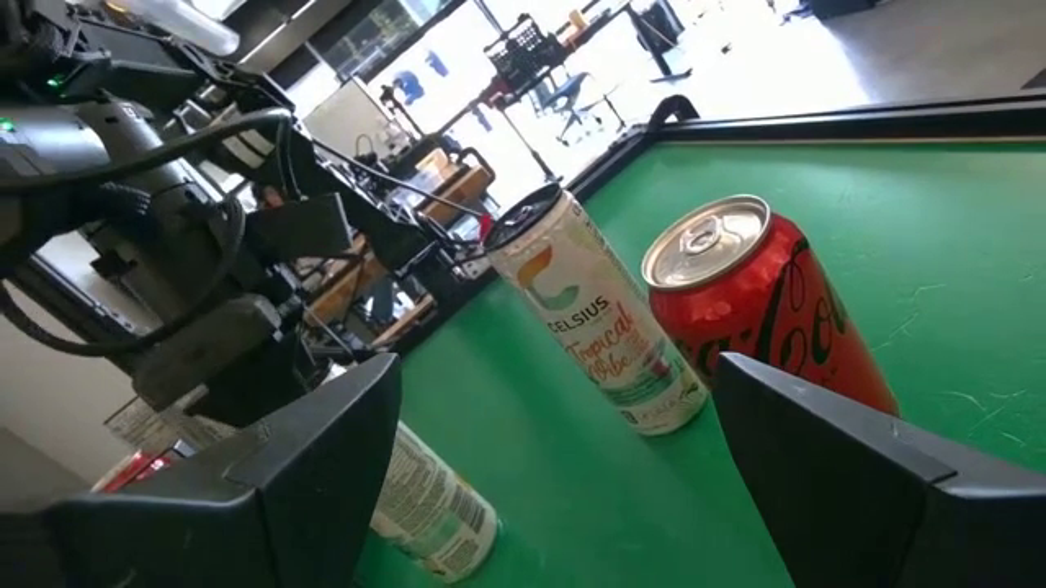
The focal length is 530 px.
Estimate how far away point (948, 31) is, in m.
2.037
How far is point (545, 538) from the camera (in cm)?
33.1
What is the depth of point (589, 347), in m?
0.296
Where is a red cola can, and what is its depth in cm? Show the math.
Position in the image: (746, 301)
Edge pixels: (694, 368), (835, 290)
Span in the image = sqrt((835 - 694)**2 + (368 - 290)**2) = 161 px
Physical span ~ 5.9 cm
Distance from the camera = focal length * physical span / span in the image = 530 * 5.9 / 161 = 19.4 cm
